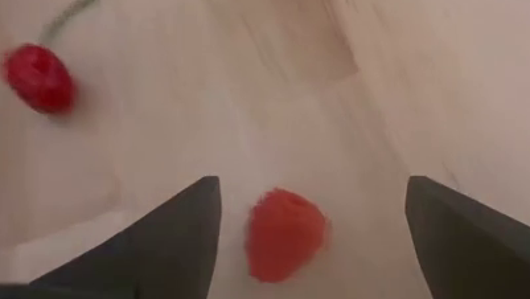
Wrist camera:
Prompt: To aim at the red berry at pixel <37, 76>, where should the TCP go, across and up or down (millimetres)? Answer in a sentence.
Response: I'd say 92mm to the left and 19mm up.

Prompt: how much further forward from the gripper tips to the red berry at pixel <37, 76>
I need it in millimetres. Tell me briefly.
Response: Roughly 43mm.

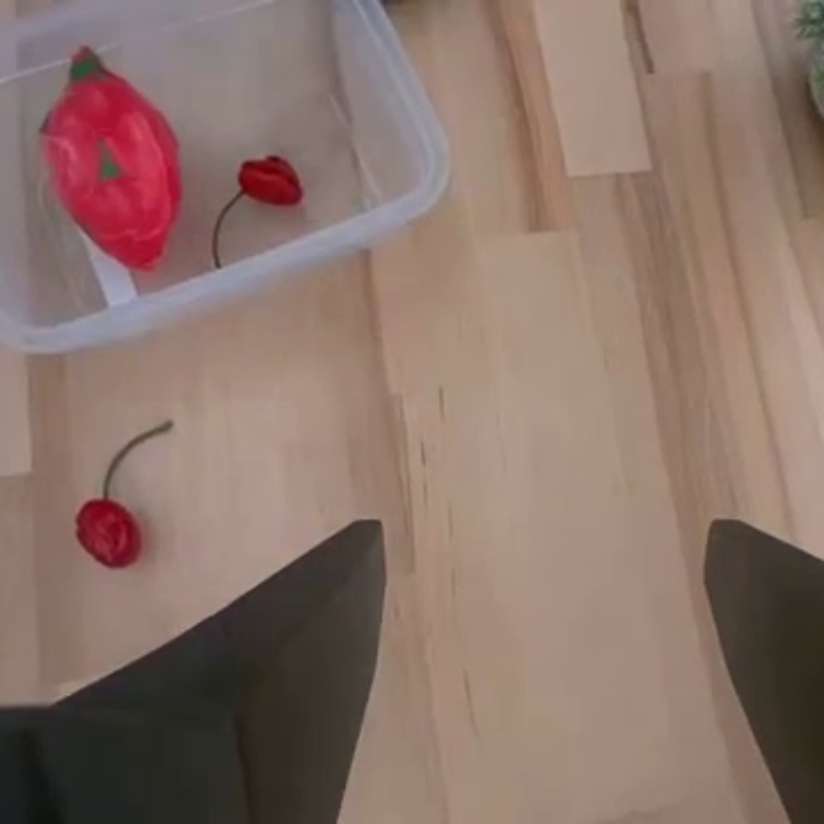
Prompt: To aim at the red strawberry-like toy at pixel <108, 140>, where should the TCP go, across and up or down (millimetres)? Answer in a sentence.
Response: I'd say 143mm to the left and 56mm up.

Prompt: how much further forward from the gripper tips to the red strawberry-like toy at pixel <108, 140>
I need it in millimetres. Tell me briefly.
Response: Roughly 179mm.

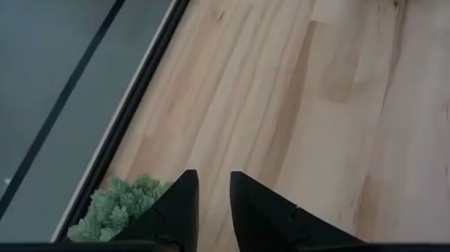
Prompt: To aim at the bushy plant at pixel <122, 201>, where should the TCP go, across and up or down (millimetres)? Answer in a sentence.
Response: I'd say 86mm to the left and 131mm down.

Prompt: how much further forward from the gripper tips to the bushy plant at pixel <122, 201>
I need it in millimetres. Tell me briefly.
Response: Roughly 195mm.

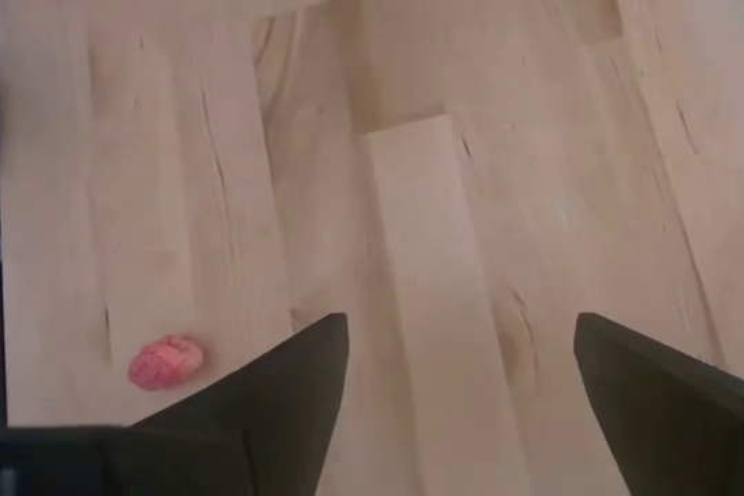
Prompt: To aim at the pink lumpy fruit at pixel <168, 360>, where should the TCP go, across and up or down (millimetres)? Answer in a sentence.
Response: I'd say 124mm to the left and 57mm down.

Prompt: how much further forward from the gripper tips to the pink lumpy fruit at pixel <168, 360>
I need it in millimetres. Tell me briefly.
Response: Roughly 70mm.

